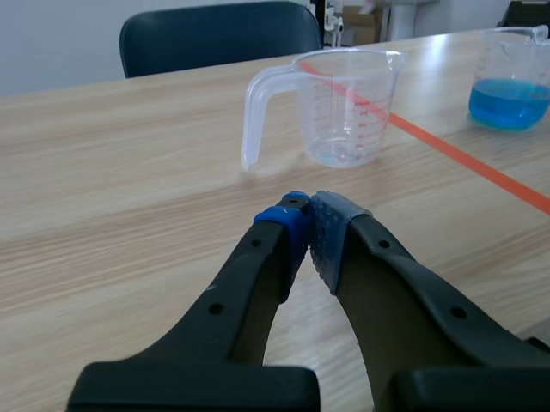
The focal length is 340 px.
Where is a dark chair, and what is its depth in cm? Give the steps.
Position in the image: (218, 36)
Edges: (119, 47), (315, 19)
Size in pixels = sqrt((315 - 119)**2 + (47 - 19)**2) = 198 px
Physical size ~ 43.4 cm
Depth = focal length * physical size / size in pixels = 340 * 43.4 / 198 = 74.5 cm
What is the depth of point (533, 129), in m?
0.37
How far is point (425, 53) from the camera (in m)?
0.65
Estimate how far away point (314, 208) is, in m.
0.13
